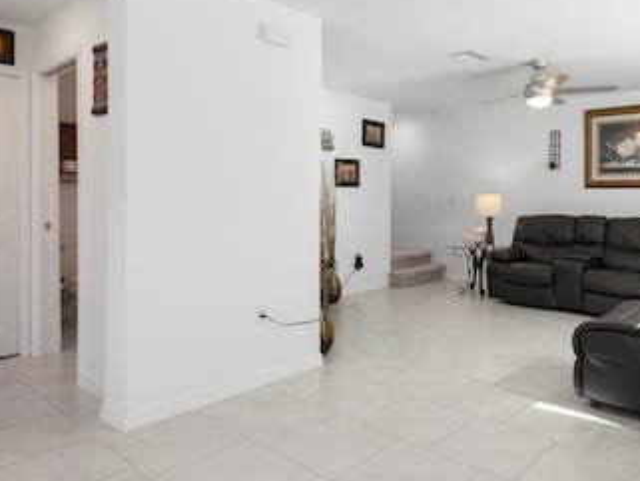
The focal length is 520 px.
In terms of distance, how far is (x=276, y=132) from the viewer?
3.58 metres

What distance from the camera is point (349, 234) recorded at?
6.80 m

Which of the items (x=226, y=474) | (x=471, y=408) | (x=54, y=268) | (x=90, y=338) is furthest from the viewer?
(x=54, y=268)

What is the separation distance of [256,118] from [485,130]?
467cm

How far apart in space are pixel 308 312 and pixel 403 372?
2.66 ft

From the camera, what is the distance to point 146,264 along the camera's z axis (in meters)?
3.11

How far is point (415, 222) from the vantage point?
326 inches

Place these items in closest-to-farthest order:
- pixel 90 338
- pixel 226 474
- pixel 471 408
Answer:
pixel 226 474 < pixel 471 408 < pixel 90 338

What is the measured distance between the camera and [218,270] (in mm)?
3398

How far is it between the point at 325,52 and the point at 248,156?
176cm

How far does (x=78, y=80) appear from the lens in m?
3.70

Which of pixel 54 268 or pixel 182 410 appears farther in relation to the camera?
pixel 54 268

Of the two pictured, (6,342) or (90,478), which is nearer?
(90,478)

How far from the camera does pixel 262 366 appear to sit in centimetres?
365

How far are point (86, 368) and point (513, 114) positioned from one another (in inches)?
222

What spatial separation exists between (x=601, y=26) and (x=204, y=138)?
2.87 m

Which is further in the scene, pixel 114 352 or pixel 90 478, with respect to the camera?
pixel 114 352

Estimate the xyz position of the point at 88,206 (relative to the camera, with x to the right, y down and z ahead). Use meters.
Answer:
(-1.39, -0.23, 3.64)

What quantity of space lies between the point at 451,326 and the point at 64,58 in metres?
3.77

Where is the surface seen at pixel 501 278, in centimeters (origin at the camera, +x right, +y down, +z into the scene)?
(215, 45, 584)

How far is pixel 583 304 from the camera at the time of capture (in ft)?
16.9

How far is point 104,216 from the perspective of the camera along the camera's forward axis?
3483mm

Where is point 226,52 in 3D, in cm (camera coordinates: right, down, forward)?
(-54, -116, 330)
